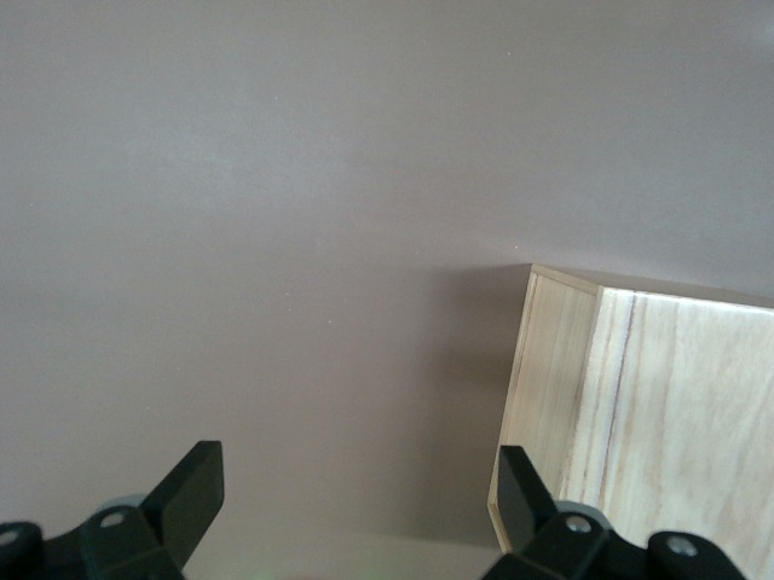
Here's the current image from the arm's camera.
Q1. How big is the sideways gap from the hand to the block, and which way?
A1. 23.2 cm right

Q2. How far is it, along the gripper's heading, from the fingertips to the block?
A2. 24.4 cm

